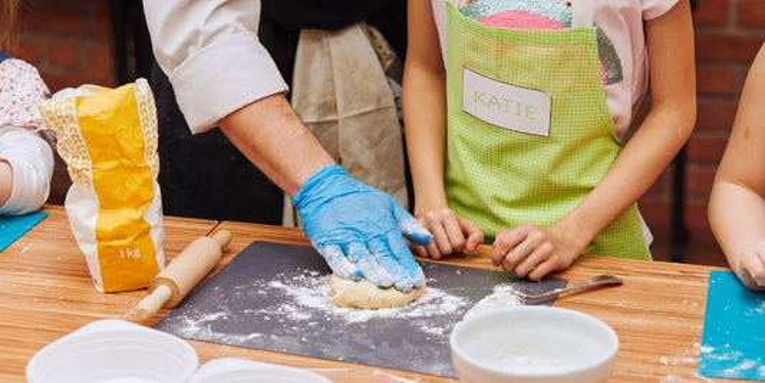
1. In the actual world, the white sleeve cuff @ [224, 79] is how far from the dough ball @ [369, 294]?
Approximately 0.35 meters.
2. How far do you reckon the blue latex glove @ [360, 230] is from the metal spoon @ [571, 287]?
That's roughly 0.24 meters.
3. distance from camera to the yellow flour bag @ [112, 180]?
I'd say 1.60 meters.
